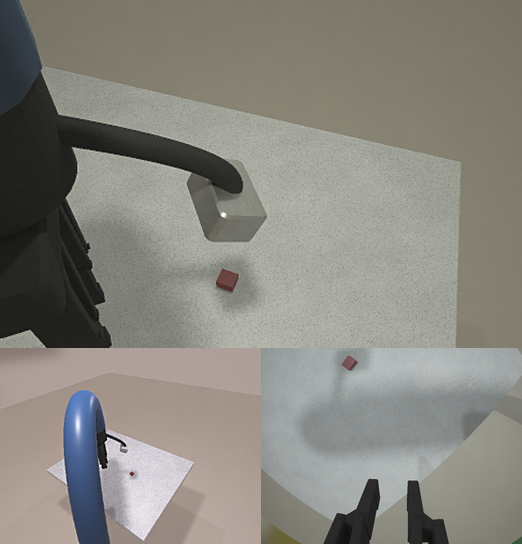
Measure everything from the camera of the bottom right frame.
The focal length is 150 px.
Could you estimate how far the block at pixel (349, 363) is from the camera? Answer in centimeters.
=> The camera is 22.6 cm from the block at pixel (349, 363).
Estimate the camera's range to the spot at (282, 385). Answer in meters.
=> Roughly 0.260 m.
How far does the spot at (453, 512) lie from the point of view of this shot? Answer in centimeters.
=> Roughly 163.5 cm.
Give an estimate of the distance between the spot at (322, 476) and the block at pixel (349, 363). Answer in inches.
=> Best guess: 11.6 in.
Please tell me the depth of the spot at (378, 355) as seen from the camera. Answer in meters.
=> That's 0.226 m.
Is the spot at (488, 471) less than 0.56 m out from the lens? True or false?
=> False
